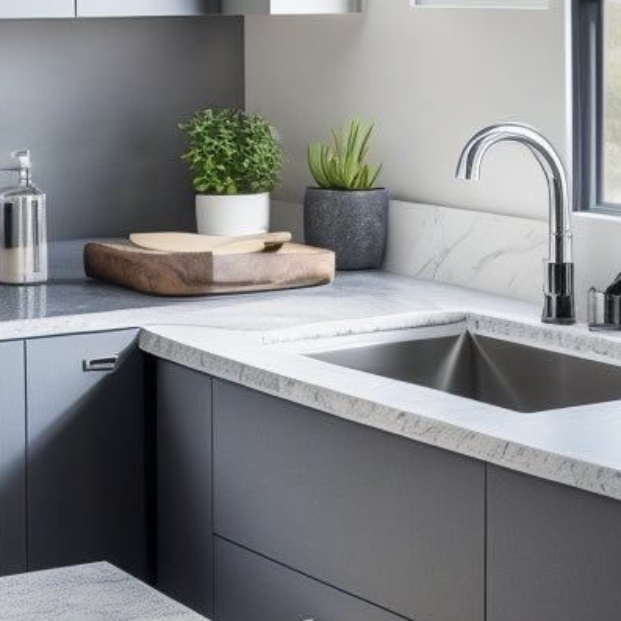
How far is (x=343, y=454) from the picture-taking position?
2.66 m

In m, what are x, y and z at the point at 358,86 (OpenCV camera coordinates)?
(0.11, -0.50, 3.88)

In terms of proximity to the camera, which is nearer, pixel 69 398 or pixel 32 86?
pixel 69 398

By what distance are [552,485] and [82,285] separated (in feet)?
5.33

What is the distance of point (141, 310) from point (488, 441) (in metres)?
1.17

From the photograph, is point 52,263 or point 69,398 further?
point 52,263

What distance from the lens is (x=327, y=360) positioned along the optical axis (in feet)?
10.4

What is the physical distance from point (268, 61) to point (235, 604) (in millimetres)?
1612

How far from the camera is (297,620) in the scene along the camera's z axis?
2815 mm

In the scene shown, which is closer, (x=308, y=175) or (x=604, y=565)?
(x=604, y=565)

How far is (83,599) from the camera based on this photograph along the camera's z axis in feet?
5.16

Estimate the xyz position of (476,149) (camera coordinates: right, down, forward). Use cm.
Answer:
(28, -27, 295)

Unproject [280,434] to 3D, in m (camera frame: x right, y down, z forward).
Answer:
(-0.05, 0.20, 2.83)

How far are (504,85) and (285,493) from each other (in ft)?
3.46

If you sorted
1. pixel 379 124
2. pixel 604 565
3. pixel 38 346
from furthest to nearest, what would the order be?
1. pixel 379 124
2. pixel 38 346
3. pixel 604 565

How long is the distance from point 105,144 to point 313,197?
58 centimetres

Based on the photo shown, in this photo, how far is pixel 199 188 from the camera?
3793 millimetres

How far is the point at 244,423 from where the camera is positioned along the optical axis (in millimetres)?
2933

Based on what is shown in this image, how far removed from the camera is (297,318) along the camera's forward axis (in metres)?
3.24

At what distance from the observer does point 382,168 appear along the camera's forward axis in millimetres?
3845

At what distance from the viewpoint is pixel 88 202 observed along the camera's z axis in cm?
408

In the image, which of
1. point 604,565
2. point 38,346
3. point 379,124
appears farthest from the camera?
point 379,124

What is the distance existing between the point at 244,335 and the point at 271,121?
3.95 ft
